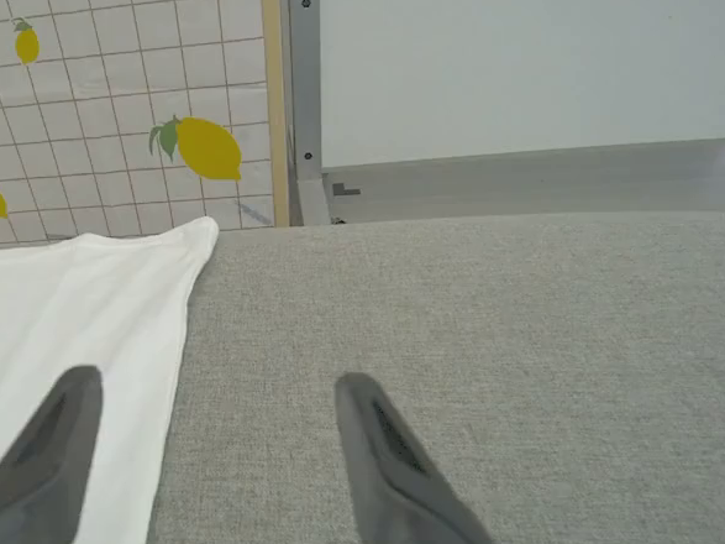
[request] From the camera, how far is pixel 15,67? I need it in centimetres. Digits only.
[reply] 70.2
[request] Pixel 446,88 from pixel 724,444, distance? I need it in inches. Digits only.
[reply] 32.6
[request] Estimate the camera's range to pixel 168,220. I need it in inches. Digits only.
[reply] 33.2
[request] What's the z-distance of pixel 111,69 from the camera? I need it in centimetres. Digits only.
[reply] 72.3
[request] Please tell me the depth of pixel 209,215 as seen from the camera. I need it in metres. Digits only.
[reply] 0.849
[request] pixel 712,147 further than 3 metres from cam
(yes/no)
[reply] No.
